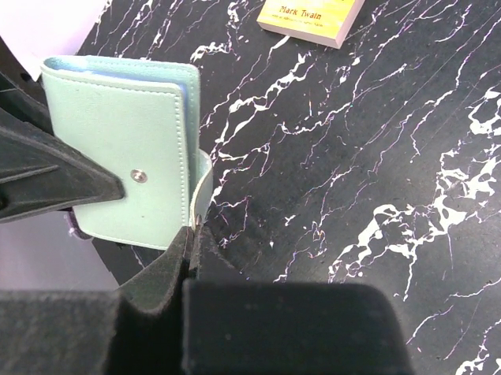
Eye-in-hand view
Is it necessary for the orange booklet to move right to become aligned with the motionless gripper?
Nope.
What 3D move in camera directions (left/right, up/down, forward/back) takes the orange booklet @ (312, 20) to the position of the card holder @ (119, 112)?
Left by 0.152 m, then down by 0.153 m, then back by 0.219 m.
